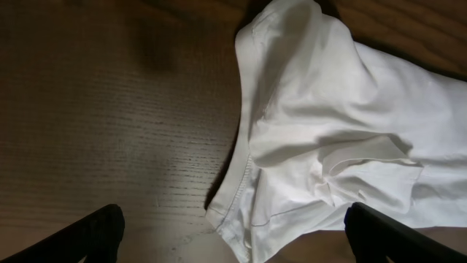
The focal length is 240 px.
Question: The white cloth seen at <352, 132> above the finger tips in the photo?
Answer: yes

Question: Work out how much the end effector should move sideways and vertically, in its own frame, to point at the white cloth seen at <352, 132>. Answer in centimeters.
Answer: right 10.7 cm, down 2.2 cm

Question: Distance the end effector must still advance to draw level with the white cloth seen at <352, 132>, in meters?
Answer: approx. 0.121 m

